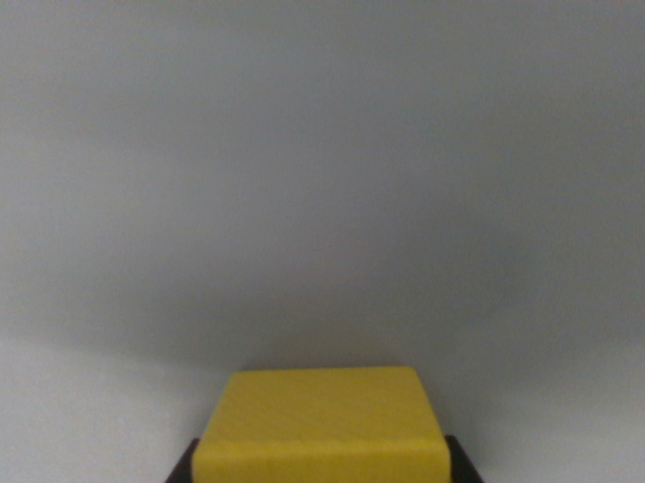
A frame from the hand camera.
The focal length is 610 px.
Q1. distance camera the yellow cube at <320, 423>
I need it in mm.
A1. 117

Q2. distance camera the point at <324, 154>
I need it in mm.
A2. 142

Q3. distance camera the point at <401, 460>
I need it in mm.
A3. 108

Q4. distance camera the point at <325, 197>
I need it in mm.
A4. 143

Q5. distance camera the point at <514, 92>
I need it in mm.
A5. 141

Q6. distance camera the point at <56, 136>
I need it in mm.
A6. 141

